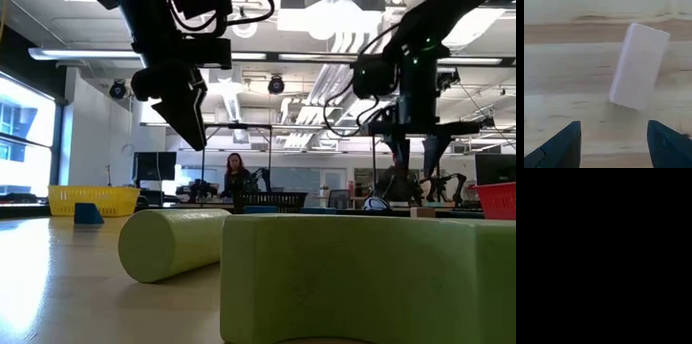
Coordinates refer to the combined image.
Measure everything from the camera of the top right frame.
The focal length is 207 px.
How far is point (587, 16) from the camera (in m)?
0.176
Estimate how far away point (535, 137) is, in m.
0.193
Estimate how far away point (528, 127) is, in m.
0.191
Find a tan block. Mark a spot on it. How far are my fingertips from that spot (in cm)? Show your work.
Where the fingertips would meet: pixel (617, 129), depth ≈ 10.9 cm
Tan block: pixel (639, 66), depth ≈ 15.3 cm
Ahead = object depth - fingertip depth = 15.3 - 10.9 = 4.4 cm
Right of the fingertips ≈ 2.0 cm
Down from the fingertips ≈ -3.9 cm
Total distance = sqrt(ahead^2 + right^2 + down^2) = sqrt(4.4^2 + 2.0^2 + (-3.9)^2) = 6.2 cm
